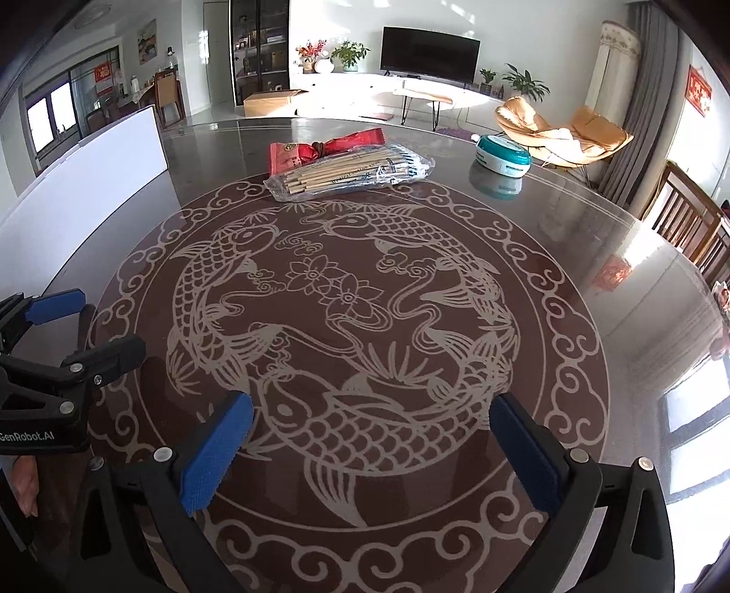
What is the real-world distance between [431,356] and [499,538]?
95 mm

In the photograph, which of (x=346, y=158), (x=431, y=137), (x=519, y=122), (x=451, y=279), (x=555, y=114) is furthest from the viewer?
(x=555, y=114)

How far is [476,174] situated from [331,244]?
20.3 cm

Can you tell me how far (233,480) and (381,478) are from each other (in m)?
0.062

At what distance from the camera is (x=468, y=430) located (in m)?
0.111

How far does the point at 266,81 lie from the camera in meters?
2.141

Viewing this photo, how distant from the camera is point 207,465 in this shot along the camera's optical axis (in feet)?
0.217

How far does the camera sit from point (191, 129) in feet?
1.330

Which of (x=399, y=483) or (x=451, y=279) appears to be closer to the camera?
(x=399, y=483)

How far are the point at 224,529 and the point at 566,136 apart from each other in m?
1.744

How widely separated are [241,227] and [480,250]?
0.573 feet

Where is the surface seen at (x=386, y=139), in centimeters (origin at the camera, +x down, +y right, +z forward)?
(-22.8, 2.2, 31.7)

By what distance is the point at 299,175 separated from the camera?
0.707 ft

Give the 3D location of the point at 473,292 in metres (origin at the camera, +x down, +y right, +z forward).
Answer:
(-0.012, 0.062, 0.161)

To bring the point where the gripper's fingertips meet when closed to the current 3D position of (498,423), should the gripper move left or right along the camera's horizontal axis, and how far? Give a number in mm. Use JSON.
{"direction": "right", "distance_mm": 51}

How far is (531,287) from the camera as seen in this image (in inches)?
6.60

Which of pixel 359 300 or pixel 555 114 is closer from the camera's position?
pixel 359 300

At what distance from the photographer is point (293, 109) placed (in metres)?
2.060

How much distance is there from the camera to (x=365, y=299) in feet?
0.499

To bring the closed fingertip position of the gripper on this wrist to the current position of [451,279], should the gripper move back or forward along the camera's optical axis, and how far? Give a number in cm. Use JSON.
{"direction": "forward", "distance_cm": 3.6}

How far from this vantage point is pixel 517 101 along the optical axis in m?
1.270

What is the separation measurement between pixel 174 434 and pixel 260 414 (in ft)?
0.151

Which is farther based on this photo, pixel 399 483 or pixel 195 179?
pixel 195 179

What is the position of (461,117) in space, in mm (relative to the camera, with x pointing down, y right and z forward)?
(-1722, 802, 1931)

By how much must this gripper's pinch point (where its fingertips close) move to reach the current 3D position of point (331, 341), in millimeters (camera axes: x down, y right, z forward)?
(-23, -19, 6)

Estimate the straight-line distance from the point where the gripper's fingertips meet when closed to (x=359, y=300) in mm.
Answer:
49

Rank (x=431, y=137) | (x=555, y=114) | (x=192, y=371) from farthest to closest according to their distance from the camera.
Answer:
(x=555, y=114) > (x=431, y=137) > (x=192, y=371)
